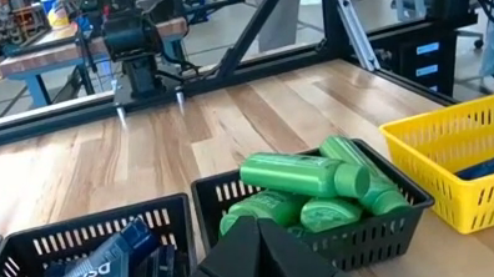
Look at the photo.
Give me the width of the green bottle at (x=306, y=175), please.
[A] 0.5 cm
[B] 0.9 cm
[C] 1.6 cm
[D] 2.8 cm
[D]

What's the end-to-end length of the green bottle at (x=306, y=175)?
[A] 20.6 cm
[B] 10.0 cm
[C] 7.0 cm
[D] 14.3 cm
[B]

